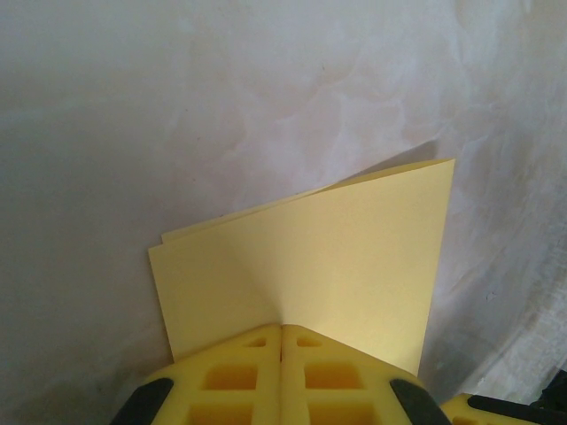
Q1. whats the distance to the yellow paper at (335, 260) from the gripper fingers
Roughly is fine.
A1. About 3cm straight-line.

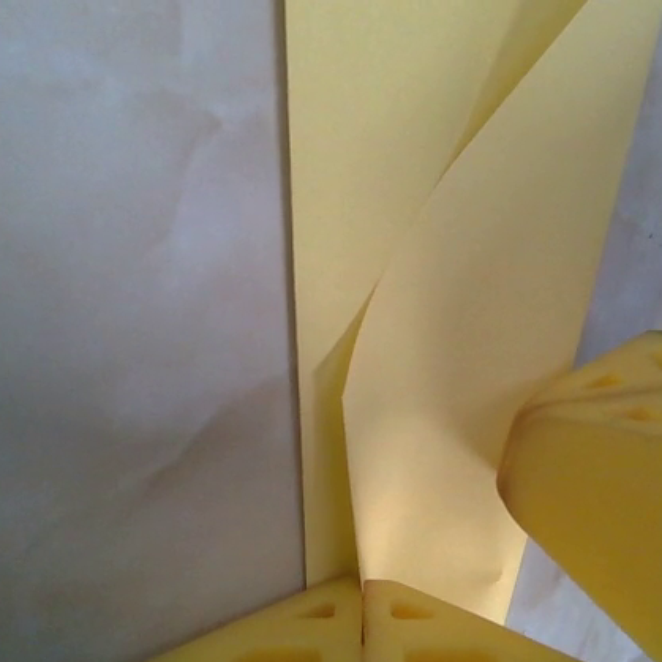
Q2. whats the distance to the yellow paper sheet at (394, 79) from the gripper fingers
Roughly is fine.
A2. About 8cm straight-line.

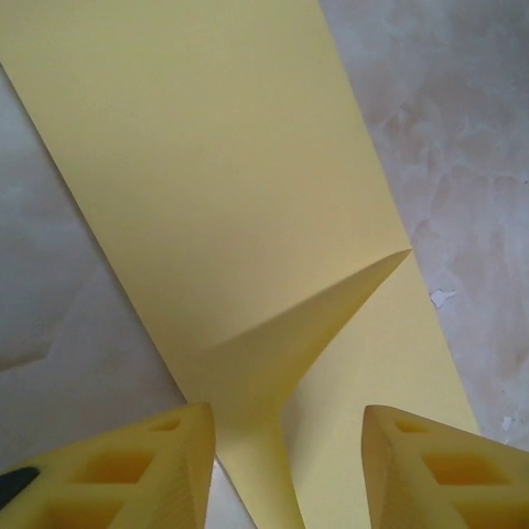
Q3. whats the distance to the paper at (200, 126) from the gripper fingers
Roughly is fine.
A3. About 8cm straight-line.

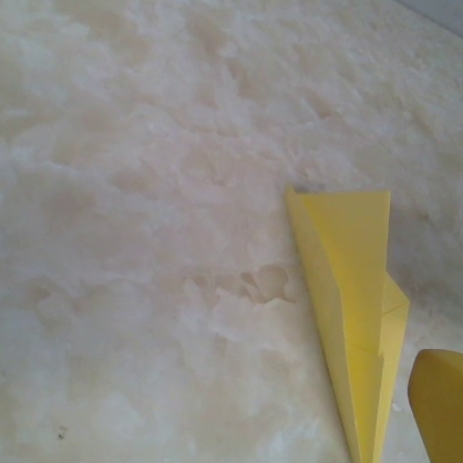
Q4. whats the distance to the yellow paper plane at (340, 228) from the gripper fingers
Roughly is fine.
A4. About 21cm straight-line.

